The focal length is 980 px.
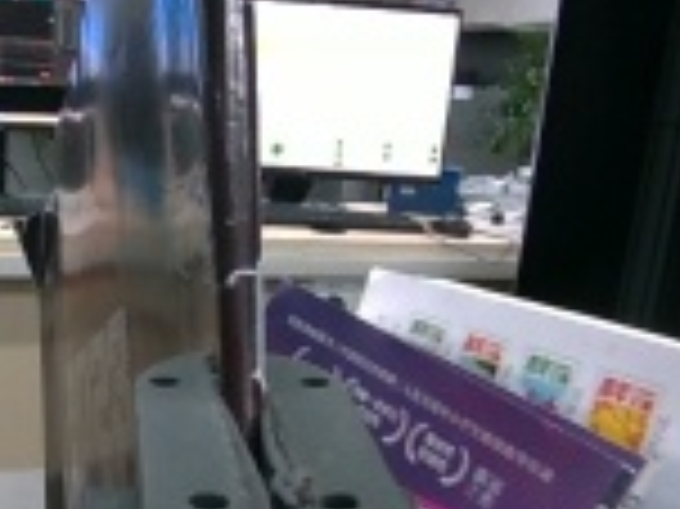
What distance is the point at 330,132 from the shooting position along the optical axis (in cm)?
210.7

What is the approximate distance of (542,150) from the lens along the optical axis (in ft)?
5.216

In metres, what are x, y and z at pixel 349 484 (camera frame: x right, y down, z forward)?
(0.001, 0.020, 0.084)

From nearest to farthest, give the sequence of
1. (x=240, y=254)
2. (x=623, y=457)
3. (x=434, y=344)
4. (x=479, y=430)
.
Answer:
(x=240, y=254)
(x=623, y=457)
(x=479, y=430)
(x=434, y=344)

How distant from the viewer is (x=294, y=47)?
2039 millimetres

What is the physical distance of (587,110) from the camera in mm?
1588

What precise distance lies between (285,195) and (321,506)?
6.919 ft

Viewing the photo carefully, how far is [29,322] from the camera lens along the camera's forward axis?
155.9cm

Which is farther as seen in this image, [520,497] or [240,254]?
[520,497]

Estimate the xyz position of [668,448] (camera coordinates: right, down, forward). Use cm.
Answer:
(10.2, 6.3, 32.9)

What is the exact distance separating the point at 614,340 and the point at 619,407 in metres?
0.024

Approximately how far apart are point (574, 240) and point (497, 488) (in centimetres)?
134.9

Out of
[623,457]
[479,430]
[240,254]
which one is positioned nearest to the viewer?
[240,254]

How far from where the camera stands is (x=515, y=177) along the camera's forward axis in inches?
90.03

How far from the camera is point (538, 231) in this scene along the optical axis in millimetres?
1612

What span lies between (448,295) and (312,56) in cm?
168.7

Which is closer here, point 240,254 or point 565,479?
point 240,254

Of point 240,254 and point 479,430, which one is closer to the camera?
point 240,254

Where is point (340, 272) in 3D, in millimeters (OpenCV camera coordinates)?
(-6, 35, 1796)

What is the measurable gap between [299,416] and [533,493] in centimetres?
22.4

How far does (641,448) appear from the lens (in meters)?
0.336

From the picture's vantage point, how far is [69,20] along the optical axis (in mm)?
1920

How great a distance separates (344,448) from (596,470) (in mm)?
219
